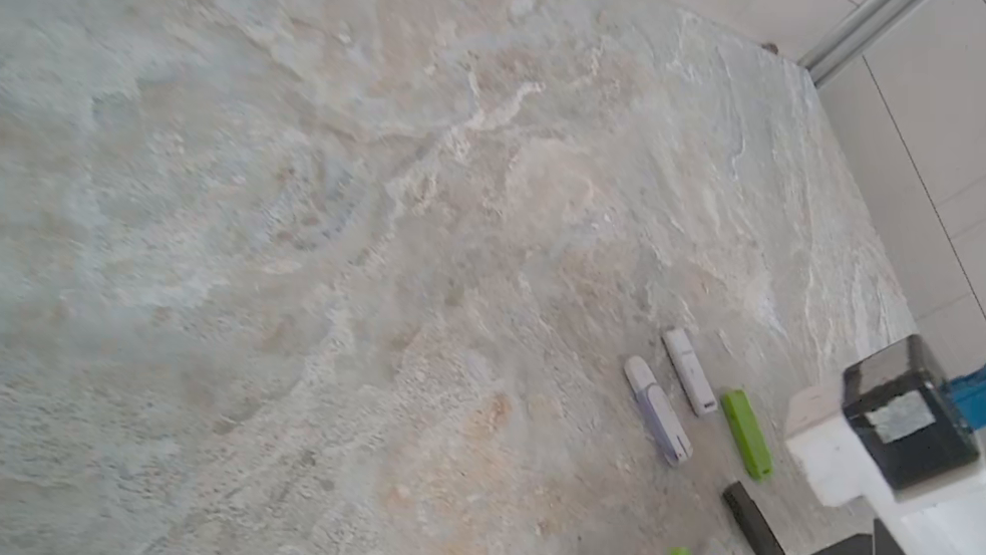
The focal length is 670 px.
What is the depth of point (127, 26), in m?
0.295
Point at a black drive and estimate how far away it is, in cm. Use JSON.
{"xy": [753, 527], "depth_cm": 40.5}
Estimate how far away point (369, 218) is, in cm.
33.2
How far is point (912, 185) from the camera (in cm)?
73.9
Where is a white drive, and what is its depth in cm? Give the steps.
Pixel: (690, 372)
Edges: (671, 329), (708, 413)
Span in pixels = √((708 − 671)² + (413 − 329)²) = 92 px
Real span ≈ 5.5 cm
Distance from the camera = focal length × real span ÷ span in pixels = 670 × 5.5 ÷ 92 = 40.1 cm
